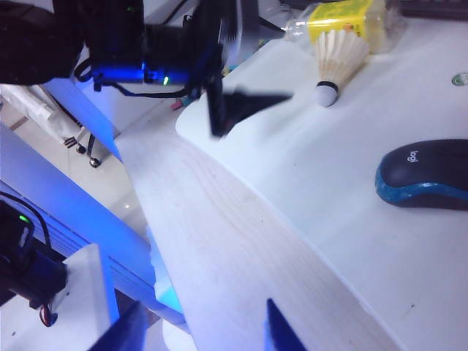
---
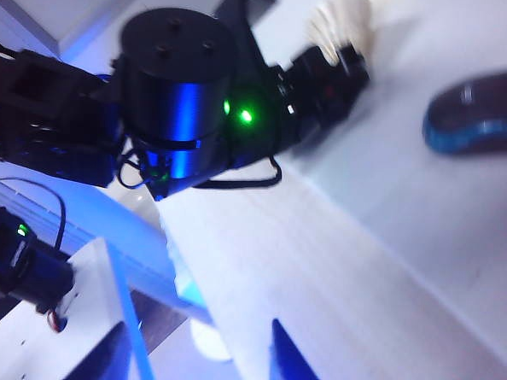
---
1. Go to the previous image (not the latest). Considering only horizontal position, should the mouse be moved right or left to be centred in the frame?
Left
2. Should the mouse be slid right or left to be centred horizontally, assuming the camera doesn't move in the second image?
Left
